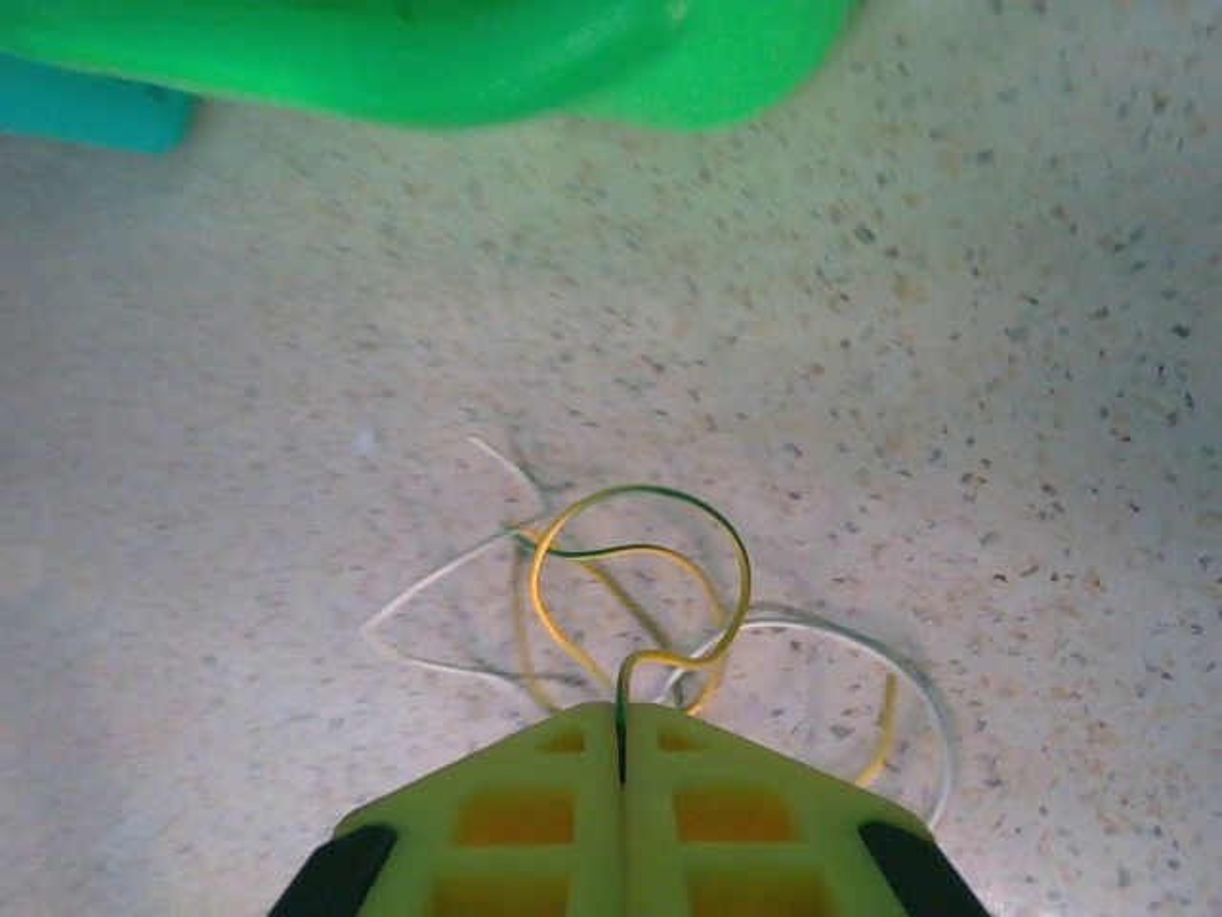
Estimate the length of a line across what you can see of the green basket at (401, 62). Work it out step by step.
True size ≈ 17.2 cm
Edges: (56, 63), (816, 63)
Apparent size = 816 - 56 = 760 px
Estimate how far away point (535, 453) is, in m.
0.21
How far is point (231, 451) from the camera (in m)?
0.28
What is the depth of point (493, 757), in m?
0.08
